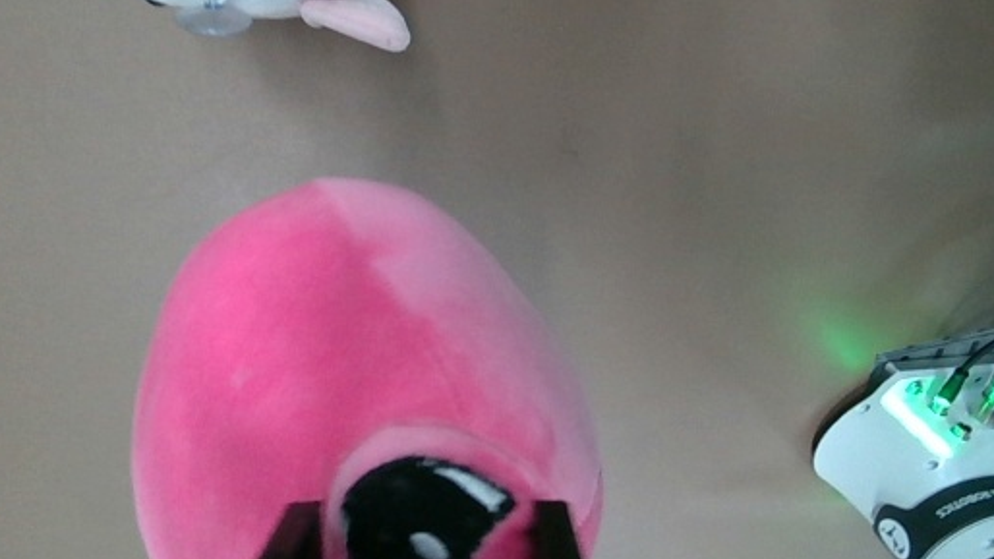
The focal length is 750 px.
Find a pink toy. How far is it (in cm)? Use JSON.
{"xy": [347, 358], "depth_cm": 18.0}
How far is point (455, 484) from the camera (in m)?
0.143
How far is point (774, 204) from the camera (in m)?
0.579
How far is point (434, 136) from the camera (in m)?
0.486
